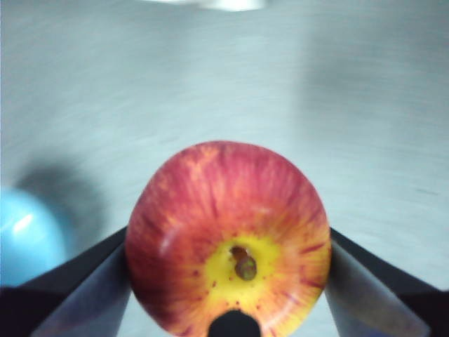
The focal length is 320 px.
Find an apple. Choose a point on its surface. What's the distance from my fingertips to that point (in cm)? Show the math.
Where the fingertips would meet: pixel (229, 228), depth ≈ 13.4 cm
Apple: pixel (228, 233), depth ≈ 8.7 cm
Ahead = object depth - fingertip depth = 8.7 - 13.4 = -4.7 cm
Right of the fingertips ≈ 0.0 cm
Down from the fingertips ≈ -0.8 cm
Total distance = √(ahead² + right² + down²) = √((-4.7)² + 0.0² + (-0.8)²) = 4.8 cm
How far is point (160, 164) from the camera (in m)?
0.328
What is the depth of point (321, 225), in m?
0.098
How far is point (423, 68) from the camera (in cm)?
28.7
